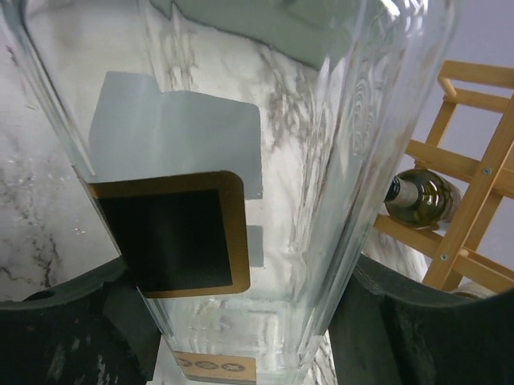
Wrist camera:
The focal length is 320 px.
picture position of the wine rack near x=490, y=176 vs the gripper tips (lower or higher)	higher
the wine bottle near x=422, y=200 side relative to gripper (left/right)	right
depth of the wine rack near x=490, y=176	13.1 inches
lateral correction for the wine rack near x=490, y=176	right
